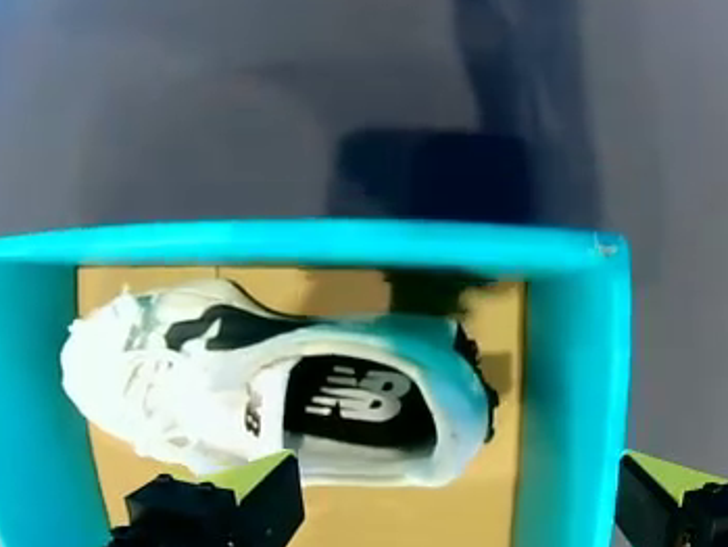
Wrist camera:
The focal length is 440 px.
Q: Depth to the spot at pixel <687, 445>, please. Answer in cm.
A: about 26.0 cm
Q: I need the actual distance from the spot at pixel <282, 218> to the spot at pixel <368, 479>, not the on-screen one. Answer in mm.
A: about 181 mm
